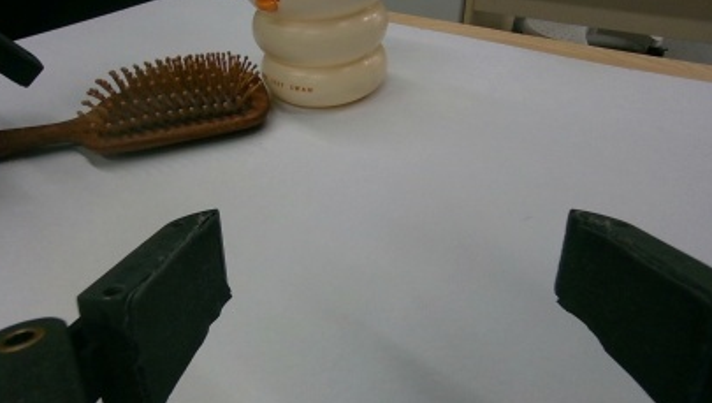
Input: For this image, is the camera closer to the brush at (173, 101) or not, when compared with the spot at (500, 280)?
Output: no
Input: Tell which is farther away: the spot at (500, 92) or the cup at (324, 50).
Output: the spot at (500, 92)
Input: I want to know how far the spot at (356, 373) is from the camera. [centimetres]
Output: about 14.5 centimetres
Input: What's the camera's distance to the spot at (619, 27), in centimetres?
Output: about 116.1 centimetres
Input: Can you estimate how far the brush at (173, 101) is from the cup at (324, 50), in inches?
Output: about 4.4 inches
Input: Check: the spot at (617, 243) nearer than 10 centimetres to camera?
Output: yes
